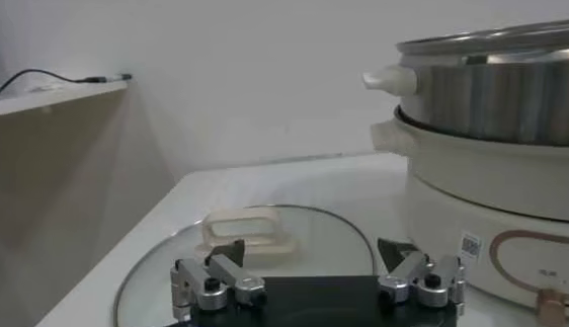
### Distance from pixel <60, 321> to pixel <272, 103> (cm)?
48.6 centimeters.

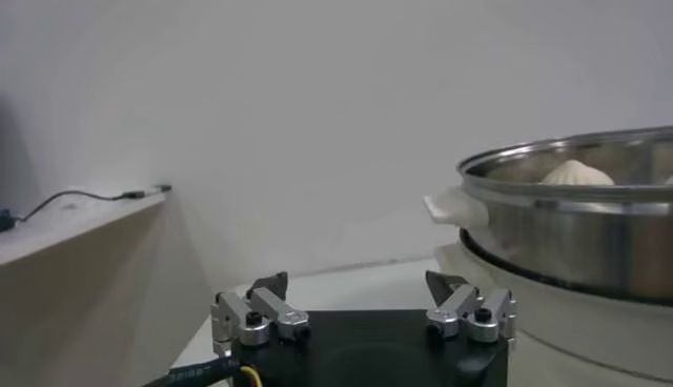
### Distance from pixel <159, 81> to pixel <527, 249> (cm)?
64.7 centimeters.

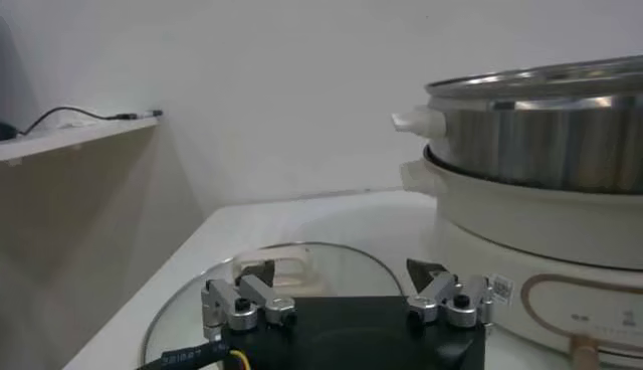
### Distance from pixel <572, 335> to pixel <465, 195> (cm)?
12.9 centimeters.

